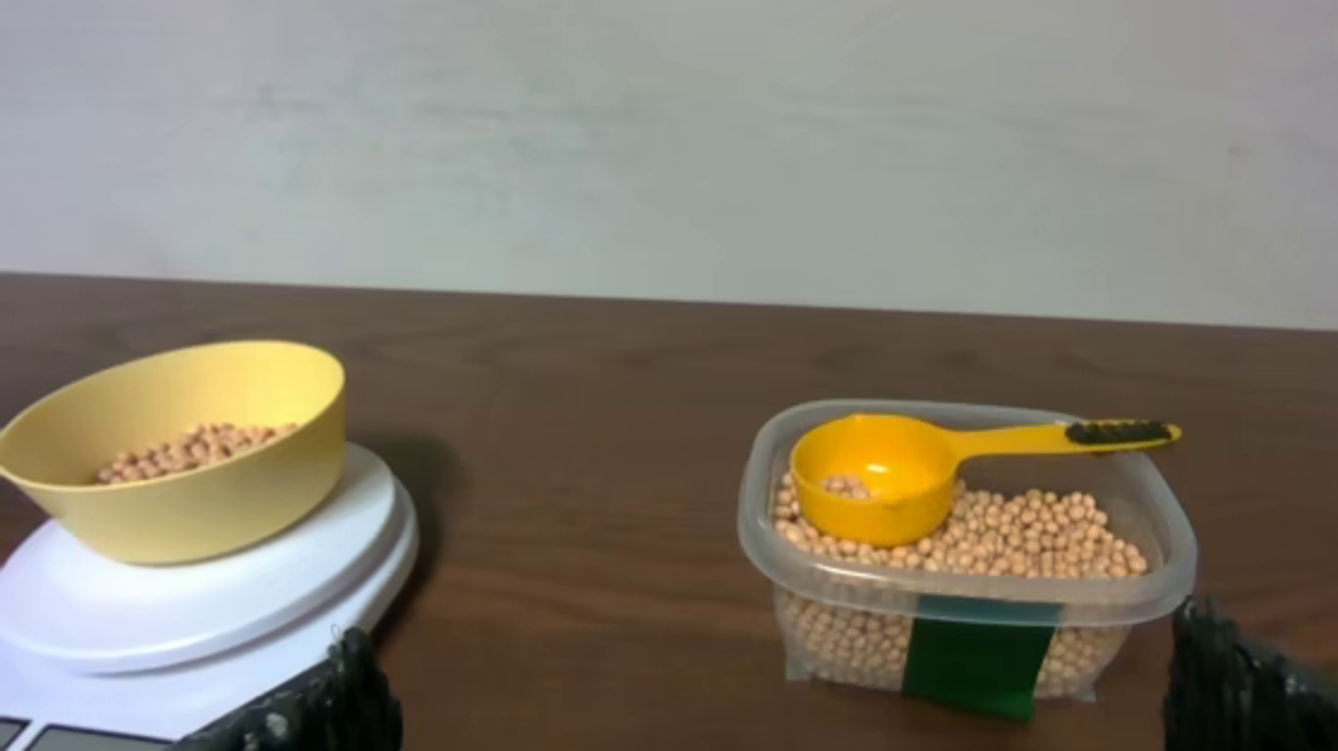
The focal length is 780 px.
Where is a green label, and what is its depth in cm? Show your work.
Position in the image: (972, 661)
Edges: (912, 639), (1036, 670)
Size in the image = √((1036 − 912)² + (670 − 639)²) = 128 px
True size ≈ 4.6 cm
Distance from the camera = focal length × true size ÷ size in the image = 780 × 4.6 ÷ 128 = 28.0 cm
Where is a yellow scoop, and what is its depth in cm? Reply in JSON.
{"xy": [902, 454], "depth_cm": 32.2}
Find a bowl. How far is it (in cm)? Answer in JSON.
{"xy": [183, 517], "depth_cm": 27.5}
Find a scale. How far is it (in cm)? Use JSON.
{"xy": [140, 646], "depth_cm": 26.4}
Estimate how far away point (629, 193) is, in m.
0.58
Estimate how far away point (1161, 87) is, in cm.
50.7
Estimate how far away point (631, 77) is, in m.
0.53
